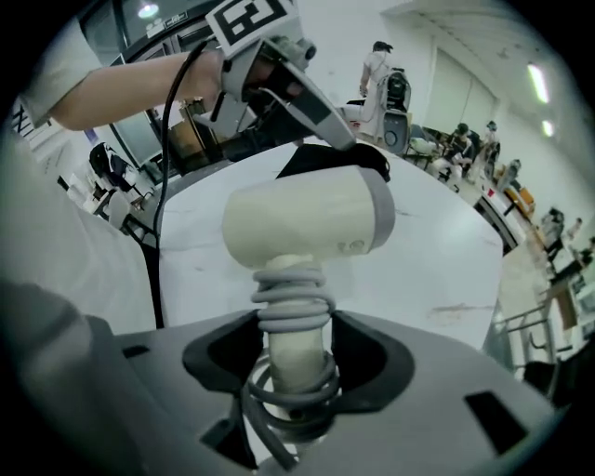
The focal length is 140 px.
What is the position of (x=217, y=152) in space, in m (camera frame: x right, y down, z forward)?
(-1.470, -1.587, 2.091)

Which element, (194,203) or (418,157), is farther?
(418,157)

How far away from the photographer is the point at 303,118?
108 mm

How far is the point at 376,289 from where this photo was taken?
0.533ft

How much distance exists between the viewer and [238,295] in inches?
6.93

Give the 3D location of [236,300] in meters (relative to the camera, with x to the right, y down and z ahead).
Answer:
(-0.083, 0.082, 0.172)

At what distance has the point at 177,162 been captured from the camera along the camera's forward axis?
1.934m

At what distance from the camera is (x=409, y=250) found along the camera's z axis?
18.6 cm

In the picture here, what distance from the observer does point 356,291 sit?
165 mm

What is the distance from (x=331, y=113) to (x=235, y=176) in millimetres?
336

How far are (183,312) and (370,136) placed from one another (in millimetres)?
2043

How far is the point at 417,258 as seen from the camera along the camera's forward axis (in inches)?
6.94

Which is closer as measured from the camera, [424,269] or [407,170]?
[424,269]

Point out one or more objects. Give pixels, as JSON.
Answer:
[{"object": "dryer", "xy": [306, 222]}, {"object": "bag", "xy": [330, 161]}]

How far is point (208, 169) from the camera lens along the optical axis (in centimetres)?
214.6

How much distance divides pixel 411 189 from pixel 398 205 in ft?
0.296

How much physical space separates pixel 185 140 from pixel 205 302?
3.044 meters

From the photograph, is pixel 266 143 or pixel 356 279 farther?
pixel 266 143
